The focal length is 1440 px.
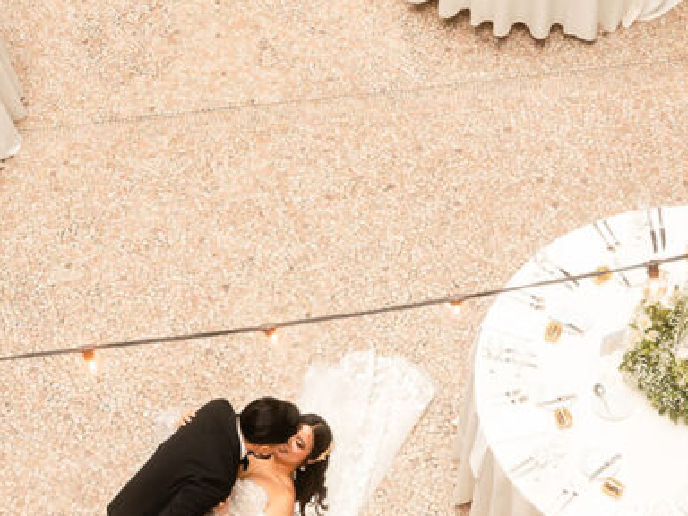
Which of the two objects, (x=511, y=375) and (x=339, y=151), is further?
(x=339, y=151)

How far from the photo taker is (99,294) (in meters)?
5.80

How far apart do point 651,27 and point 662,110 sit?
504 mm

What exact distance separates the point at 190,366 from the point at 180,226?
2.39 ft

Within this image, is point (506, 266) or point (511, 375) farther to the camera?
point (506, 266)

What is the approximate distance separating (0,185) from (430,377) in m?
2.12

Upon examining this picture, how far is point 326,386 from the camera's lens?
214 inches

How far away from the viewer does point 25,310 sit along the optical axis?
5762mm

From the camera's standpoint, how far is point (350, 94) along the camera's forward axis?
653 cm

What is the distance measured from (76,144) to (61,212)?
40 centimetres

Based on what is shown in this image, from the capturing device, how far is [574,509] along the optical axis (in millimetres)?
4422

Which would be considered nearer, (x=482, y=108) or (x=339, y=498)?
(x=339, y=498)

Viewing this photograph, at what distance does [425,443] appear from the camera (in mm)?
5339

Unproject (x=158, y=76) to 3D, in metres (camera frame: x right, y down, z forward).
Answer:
(-0.85, -0.84, 6.62)

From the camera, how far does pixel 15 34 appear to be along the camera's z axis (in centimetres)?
682

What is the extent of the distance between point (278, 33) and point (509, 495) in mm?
2951

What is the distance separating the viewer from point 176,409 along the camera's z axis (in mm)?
5444

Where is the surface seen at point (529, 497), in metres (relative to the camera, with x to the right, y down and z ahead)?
(0.56, 0.73, 4.44)

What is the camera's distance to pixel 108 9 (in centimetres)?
691

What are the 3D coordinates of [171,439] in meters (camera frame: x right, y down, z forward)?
(-0.51, 0.54, 4.24)

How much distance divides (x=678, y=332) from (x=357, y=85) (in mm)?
2380
